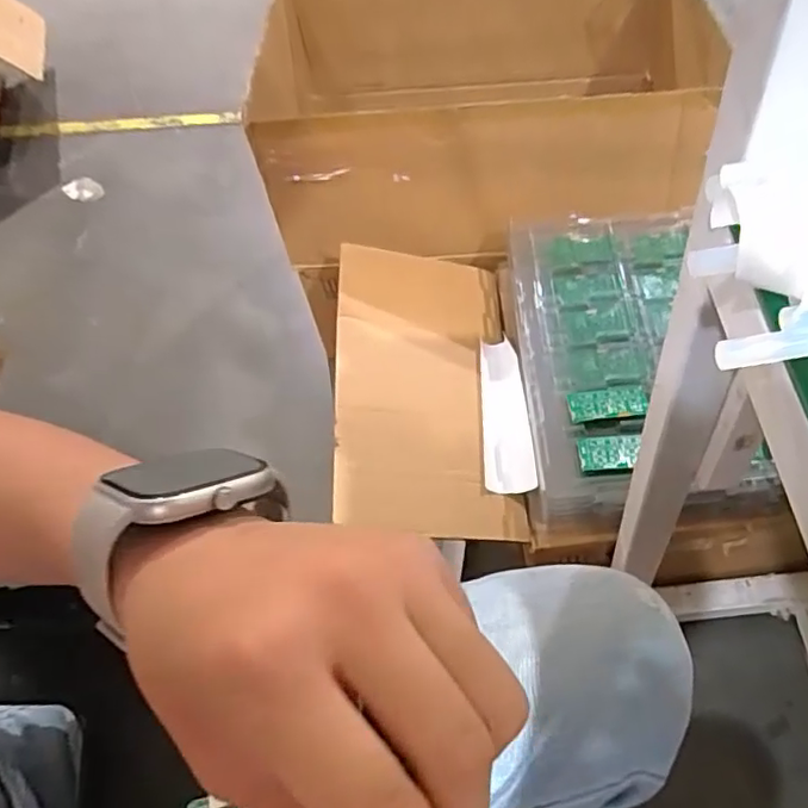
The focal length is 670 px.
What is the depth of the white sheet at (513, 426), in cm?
88.8
